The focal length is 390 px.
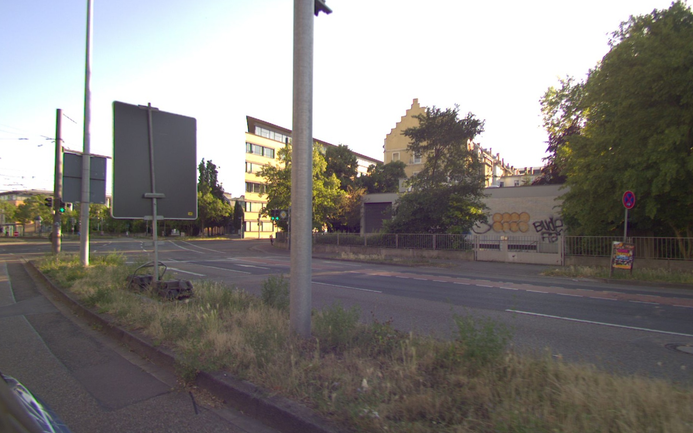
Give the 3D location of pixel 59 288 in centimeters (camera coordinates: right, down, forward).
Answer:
(-656, 160, 879)

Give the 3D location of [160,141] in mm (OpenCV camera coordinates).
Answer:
(-3455, -1358, 7147)

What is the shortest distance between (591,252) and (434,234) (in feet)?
25.7

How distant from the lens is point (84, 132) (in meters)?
12.8

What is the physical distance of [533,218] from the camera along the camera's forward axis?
98.2 ft

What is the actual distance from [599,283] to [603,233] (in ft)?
21.6

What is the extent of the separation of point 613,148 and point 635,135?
2.82ft

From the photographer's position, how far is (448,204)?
21678 millimetres

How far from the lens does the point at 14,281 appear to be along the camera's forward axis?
11.6m

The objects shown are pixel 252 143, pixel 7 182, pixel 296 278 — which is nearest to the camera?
pixel 296 278

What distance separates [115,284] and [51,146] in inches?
727

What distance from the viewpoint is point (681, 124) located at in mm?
15534

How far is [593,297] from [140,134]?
10.5 meters

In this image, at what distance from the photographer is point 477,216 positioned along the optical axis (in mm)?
21519

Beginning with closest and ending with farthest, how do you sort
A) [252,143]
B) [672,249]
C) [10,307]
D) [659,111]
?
[10,307]
[659,111]
[672,249]
[252,143]

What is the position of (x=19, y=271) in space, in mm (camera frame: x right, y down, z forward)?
(-12075, 1970, 14180)

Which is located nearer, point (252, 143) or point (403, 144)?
point (403, 144)

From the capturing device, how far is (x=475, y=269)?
56.0 ft

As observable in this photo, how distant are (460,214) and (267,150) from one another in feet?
193

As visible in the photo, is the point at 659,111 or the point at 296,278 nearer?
the point at 296,278

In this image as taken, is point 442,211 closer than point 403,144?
Yes

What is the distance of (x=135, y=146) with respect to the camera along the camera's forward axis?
6.90 meters

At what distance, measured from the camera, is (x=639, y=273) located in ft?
43.3
